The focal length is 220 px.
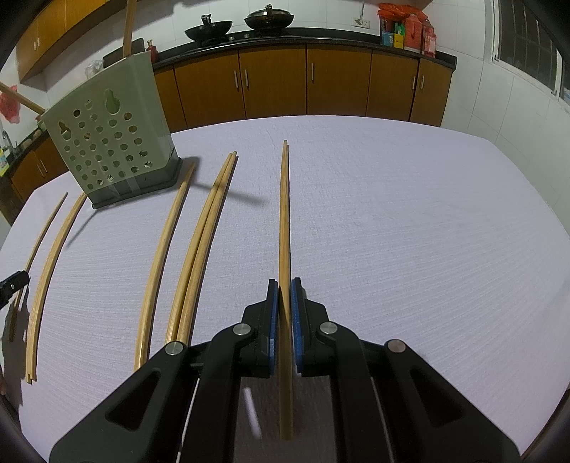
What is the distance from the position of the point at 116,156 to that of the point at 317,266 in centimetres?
22.0

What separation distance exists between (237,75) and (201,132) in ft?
3.390

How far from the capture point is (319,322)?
8.6 centimetres

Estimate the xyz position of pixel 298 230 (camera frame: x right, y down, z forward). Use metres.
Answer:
(0.011, -0.001, 0.164)

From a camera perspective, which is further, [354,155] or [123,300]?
[354,155]

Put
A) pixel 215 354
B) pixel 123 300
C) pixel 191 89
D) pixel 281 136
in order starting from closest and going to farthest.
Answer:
pixel 215 354 → pixel 123 300 → pixel 281 136 → pixel 191 89

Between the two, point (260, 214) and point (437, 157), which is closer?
point (260, 214)

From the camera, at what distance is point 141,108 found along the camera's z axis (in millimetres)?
141

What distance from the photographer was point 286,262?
0.143 metres

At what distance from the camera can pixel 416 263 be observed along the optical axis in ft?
0.457

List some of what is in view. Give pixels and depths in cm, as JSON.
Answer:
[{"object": "perforated grey-green plastic utensil holder", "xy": [110, 138], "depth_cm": 14.9}, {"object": "long wooden chopstick", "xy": [284, 213], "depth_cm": 17.2}]

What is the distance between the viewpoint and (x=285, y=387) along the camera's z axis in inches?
3.67

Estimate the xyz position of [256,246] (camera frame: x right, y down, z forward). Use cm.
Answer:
(-2.0, 1.1, 15.6)

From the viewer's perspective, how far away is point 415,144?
26.1 cm

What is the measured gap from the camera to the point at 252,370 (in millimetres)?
64

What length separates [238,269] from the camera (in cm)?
14.4

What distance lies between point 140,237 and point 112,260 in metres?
0.036

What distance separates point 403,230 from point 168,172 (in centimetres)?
23.3
